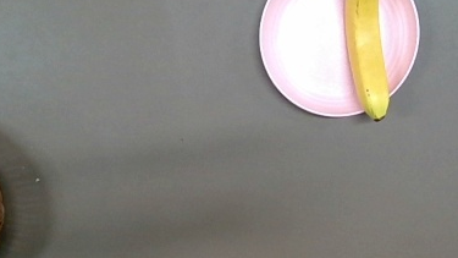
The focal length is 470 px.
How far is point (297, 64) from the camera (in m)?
0.608
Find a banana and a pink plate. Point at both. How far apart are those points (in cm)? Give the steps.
Banana: pixel (363, 34), depth ≈ 56.1 cm
Pink plate: pixel (301, 27), depth ≈ 59.9 cm
Gap across the image ≈ 7.4 cm
Depth gap = 59.9 - 56.1 = 3.8 cm
Distance = sqrt(gap across the image^2 + depth gap^2) = sqrt(7.4^2 + 3.8^2) = 8.3 cm
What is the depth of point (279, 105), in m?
0.628
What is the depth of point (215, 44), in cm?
61.3
